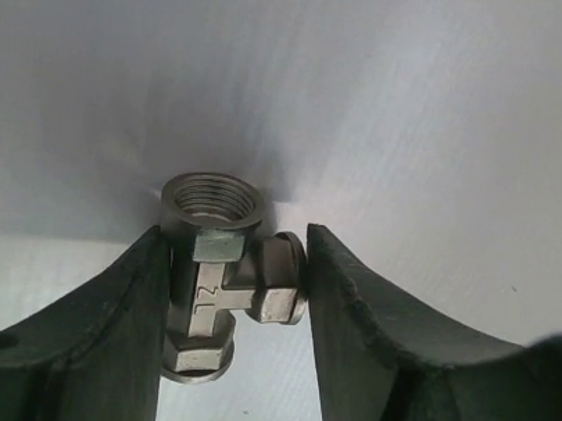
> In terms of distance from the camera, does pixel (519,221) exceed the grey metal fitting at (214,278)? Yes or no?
Yes
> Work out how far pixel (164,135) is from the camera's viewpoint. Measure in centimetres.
13.5 centimetres
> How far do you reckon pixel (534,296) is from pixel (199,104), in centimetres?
16.8 centimetres
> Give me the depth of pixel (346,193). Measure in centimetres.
16.5 centimetres
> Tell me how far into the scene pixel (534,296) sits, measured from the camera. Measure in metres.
0.229 metres
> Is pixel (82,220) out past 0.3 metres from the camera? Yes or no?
No
